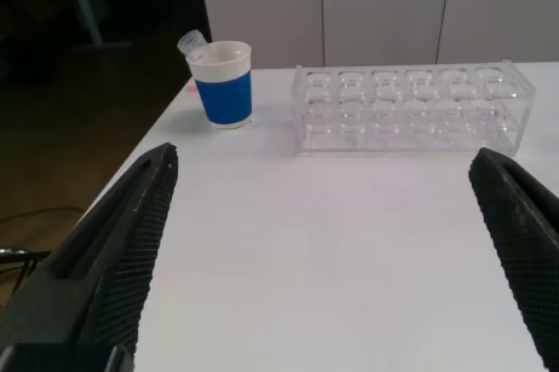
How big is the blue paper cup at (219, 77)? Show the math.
Physical size ≈ 10.8 cm
Edges: (219, 42), (219, 127)
Size in pixels = 127 - 42 = 85 px
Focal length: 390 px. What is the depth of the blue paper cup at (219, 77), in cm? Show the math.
Distance from the camera = focal length × physical size / size in pixels = 390 × 10.8 / 85 = 49.6 cm
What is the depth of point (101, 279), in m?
0.073
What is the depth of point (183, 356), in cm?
26.5
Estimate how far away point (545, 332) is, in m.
0.083
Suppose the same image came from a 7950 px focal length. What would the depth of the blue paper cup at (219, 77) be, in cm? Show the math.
Distance from the camera = focal length × physical size / size in pixels = 7950 × 10.8 / 85 = 1010.1 cm
